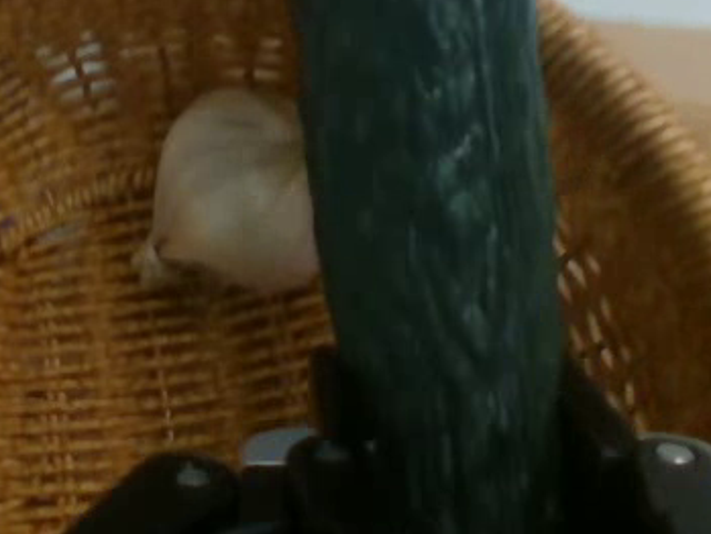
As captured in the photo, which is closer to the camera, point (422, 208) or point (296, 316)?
point (422, 208)

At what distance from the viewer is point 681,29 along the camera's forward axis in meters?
0.312

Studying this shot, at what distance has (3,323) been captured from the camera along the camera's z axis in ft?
1.027

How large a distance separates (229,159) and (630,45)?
111 millimetres

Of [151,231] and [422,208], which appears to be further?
[151,231]

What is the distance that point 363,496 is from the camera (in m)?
0.127

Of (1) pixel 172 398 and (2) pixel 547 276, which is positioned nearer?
(2) pixel 547 276

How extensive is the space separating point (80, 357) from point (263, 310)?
0.049m

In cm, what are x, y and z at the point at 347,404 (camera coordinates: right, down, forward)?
(-0.1, 1.7, 15.2)

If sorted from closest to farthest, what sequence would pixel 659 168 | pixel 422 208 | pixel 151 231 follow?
pixel 422 208
pixel 659 168
pixel 151 231

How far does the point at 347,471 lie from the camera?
0.133m

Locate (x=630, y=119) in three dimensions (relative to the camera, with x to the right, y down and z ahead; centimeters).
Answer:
(4.9, -2.7, 22.5)

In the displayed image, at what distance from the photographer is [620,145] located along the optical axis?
22.9cm

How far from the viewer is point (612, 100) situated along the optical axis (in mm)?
227

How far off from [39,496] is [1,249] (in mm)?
64

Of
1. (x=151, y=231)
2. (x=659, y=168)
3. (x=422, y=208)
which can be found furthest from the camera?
(x=151, y=231)

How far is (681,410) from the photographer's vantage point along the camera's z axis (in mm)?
232

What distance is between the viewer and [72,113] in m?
0.303

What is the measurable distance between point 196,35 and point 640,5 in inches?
4.46

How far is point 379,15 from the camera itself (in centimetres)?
14.2

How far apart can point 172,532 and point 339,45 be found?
0.195ft

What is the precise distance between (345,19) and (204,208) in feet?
0.419

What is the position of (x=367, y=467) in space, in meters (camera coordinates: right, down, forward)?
(0.001, 0.021, 0.134)
